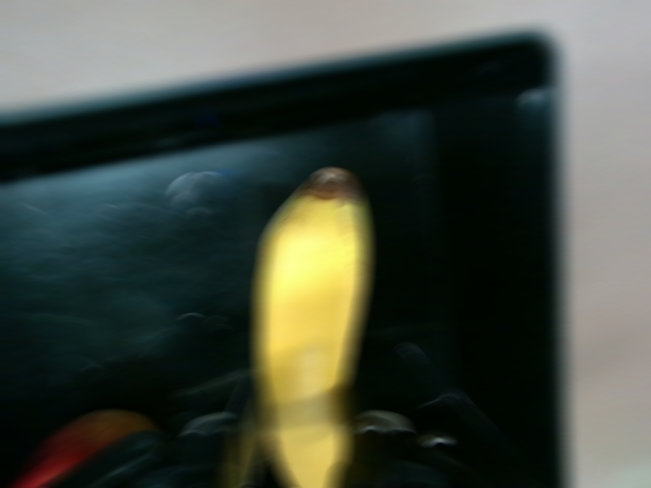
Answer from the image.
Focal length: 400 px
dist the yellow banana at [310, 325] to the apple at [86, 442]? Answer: 0.165 metres.
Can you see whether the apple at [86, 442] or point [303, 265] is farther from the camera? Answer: The apple at [86, 442].
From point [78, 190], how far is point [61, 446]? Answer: 0.140 metres.
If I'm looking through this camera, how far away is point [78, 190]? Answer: 0.201 metres.
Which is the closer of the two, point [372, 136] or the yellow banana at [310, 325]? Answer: The yellow banana at [310, 325].
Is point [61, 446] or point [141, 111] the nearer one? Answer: Point [141, 111].
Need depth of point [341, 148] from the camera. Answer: 0.226 metres.
